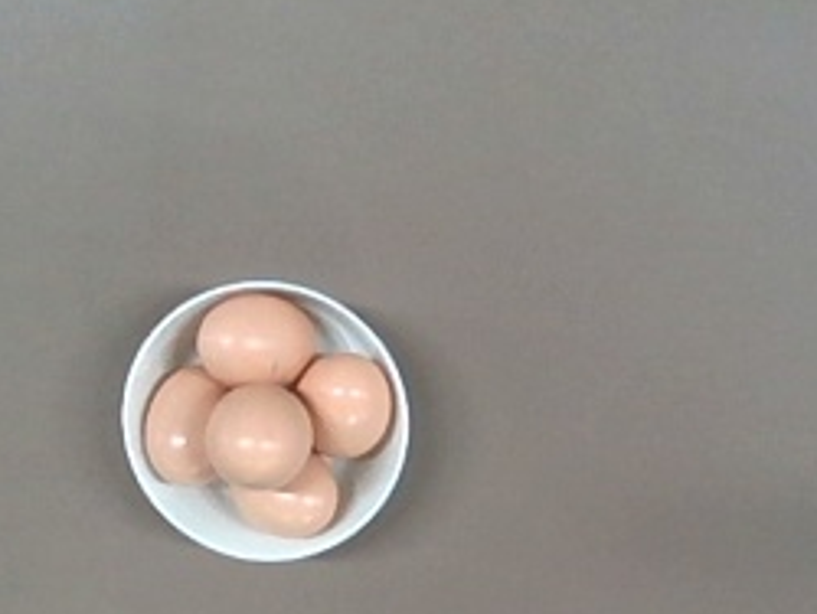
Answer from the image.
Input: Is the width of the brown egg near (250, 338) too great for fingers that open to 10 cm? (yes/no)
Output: no
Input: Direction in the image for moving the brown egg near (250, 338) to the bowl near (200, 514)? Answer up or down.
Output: down
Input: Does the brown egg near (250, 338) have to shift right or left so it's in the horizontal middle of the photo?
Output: right
